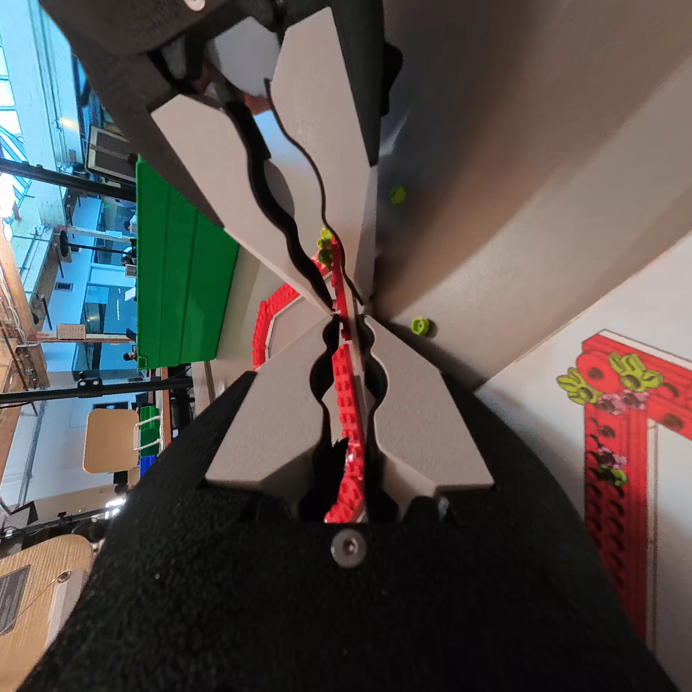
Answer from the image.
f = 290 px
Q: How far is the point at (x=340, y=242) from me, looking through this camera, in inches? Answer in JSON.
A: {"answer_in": 4.8}
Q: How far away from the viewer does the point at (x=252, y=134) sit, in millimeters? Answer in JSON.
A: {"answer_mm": 107}
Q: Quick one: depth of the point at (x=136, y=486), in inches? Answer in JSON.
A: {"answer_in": 2.5}
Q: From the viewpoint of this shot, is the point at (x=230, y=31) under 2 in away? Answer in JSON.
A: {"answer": false}
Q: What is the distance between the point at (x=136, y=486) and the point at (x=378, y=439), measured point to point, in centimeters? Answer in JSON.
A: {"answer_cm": 5.5}
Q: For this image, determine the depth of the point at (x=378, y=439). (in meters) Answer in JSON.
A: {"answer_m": 0.073}
